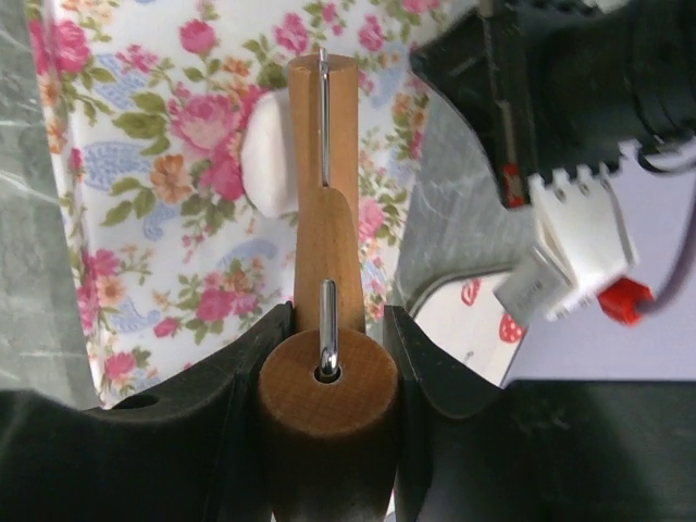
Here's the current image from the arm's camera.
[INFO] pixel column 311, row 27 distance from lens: 242 mm
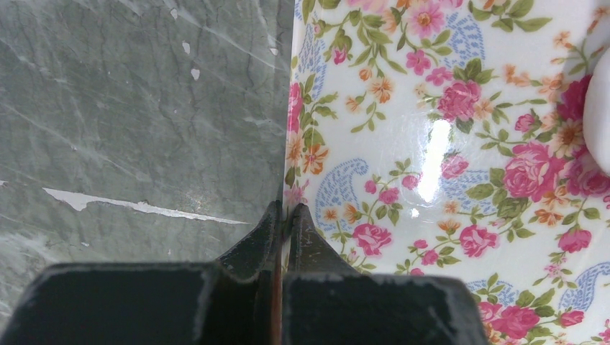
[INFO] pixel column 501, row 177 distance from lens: 143 mm
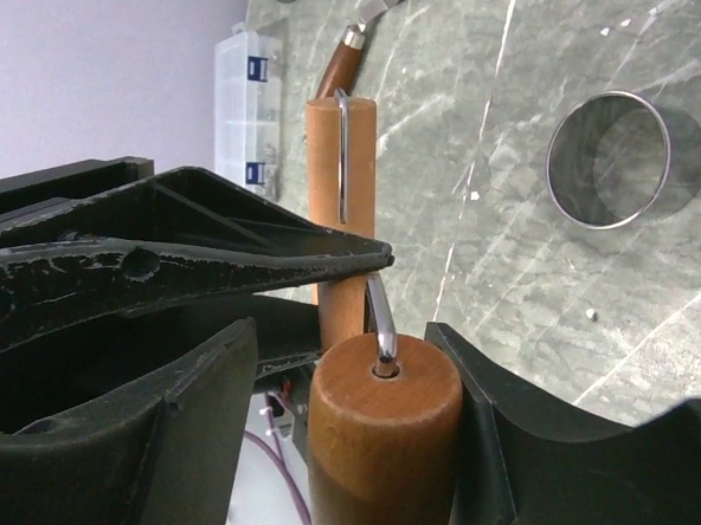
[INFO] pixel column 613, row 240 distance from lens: 256 mm
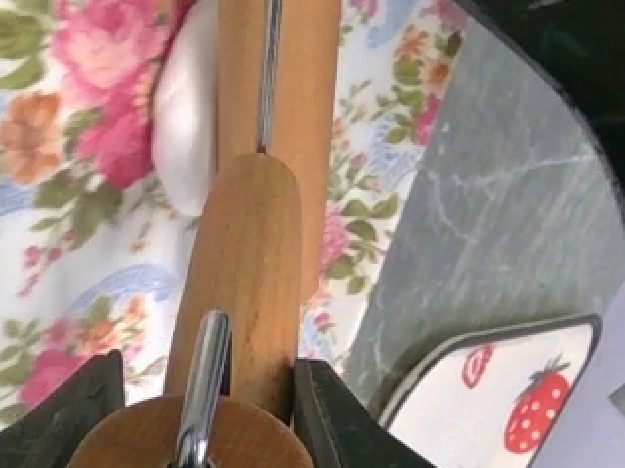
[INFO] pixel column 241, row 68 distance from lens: 215 mm
